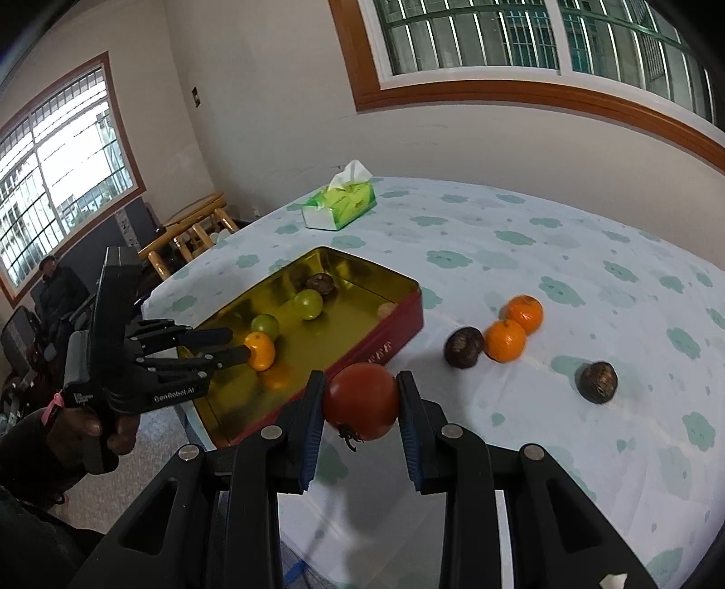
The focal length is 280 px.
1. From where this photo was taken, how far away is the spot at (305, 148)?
47.7 in
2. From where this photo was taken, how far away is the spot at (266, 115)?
48.4 in
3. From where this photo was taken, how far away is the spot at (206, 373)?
7.6 in
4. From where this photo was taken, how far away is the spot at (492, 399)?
8.2 in
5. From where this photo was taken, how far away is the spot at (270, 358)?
10.7 in
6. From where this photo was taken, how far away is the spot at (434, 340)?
10.7 in
